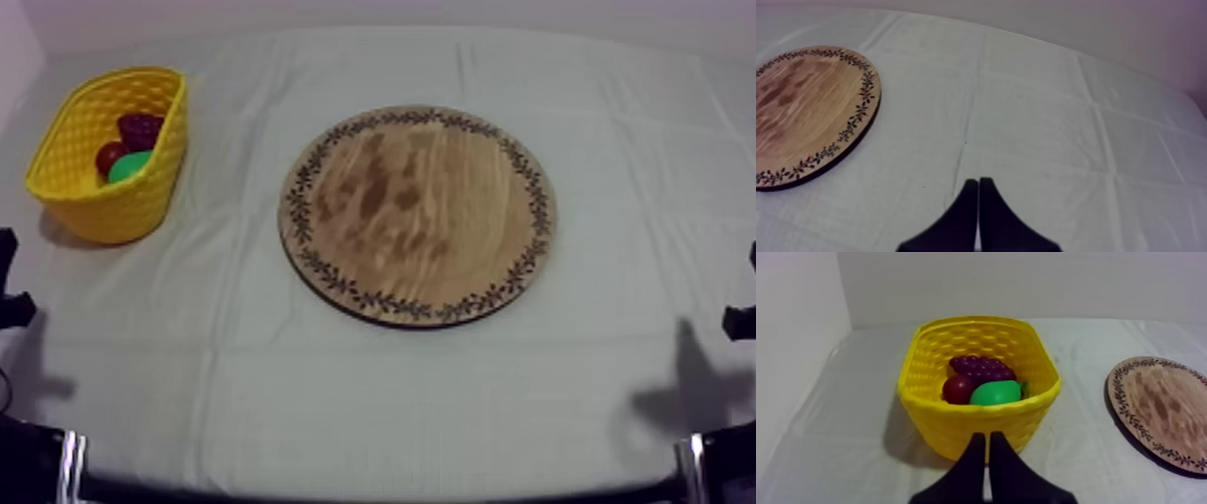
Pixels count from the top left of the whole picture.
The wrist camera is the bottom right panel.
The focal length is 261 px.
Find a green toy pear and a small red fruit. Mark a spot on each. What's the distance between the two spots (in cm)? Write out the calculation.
Green toy pear: at (995, 393), depth ≈ 34.6 cm
Small red fruit: at (957, 388), depth ≈ 38.1 cm
Difference in the image plane ≈ 5.4 cm
Depth difference = 38.1 - 34.6 = 3.5 cm
Total distance = √(difference in the image plane² + depth difference²) = √(5.4² + 3.5²) = 6.4 cm
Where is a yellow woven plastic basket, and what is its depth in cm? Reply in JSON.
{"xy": [977, 423], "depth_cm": 26.7}
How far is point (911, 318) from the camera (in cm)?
70.0
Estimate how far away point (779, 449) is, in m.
0.335
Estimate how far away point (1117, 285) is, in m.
0.652
